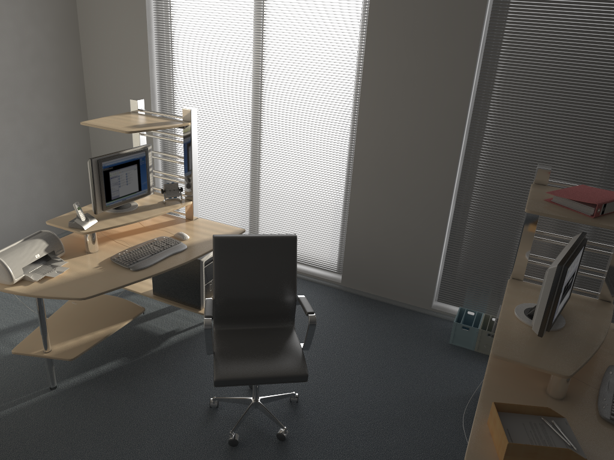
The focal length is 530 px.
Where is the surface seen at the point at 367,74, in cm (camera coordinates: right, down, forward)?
(45, -115, 394)

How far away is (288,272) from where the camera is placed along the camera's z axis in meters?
3.10

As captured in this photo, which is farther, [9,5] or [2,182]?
[2,182]

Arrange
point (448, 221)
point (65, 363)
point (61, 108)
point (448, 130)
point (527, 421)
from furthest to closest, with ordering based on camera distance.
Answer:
point (61, 108), point (448, 221), point (448, 130), point (65, 363), point (527, 421)

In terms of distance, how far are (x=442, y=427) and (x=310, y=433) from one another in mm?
804

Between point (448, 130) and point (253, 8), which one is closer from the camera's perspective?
point (448, 130)

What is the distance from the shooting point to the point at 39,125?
4.79 meters

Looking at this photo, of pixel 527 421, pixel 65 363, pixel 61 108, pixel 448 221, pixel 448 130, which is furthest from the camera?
pixel 61 108

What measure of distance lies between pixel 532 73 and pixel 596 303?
158cm

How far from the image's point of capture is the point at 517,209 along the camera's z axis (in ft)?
12.7

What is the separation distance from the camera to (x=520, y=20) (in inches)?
136

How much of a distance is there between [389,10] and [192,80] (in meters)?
1.97

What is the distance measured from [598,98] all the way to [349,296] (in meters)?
2.36

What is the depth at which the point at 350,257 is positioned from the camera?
14.9ft

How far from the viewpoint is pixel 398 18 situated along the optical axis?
3717 millimetres

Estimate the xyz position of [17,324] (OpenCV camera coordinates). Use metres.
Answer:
(-2.12, 0.69, 3.89)

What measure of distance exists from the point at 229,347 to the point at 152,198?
5.00 feet

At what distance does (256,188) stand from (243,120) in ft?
2.01

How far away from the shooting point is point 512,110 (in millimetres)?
3669

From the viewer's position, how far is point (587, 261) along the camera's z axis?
3798mm

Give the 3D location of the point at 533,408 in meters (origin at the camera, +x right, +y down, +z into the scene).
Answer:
(0.93, 0.73, 2.18)

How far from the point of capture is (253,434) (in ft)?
10.0

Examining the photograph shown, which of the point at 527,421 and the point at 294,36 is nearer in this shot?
the point at 527,421
